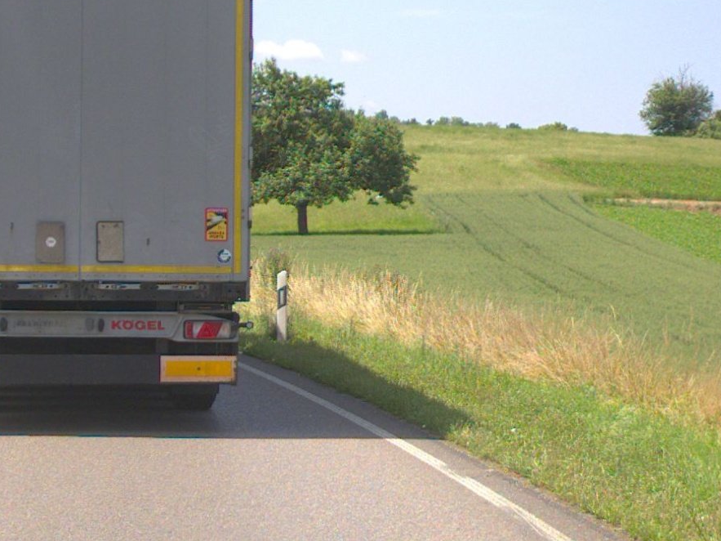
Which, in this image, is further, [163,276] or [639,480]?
[163,276]

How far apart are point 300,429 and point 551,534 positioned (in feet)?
23.1

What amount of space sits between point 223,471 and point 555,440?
9.52ft

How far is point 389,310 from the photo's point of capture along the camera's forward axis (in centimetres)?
3661

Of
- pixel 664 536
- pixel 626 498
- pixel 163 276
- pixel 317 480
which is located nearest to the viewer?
pixel 664 536

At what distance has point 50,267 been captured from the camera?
20.1 m

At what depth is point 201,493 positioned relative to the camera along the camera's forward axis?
53.8 feet

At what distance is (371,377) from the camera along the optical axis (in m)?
27.3

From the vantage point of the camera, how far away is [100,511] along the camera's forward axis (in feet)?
50.2

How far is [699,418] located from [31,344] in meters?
5.19

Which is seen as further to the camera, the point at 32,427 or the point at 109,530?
the point at 32,427

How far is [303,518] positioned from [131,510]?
100cm

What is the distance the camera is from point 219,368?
66.8 feet

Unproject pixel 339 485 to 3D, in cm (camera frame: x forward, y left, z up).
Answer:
(1704, 13, -130)

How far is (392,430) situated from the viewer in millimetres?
21322

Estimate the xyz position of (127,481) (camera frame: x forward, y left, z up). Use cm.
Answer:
(1700, 141, -128)

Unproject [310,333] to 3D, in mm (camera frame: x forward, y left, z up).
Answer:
(35444, 628, -799)

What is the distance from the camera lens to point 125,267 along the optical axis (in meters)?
20.1

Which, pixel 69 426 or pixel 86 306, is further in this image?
pixel 86 306

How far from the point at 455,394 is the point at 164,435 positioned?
4.27 m

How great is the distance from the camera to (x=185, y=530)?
1433 centimetres

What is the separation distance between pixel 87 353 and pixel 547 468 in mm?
5147

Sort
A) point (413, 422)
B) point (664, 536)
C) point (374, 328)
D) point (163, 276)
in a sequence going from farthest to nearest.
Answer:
point (374, 328), point (413, 422), point (163, 276), point (664, 536)
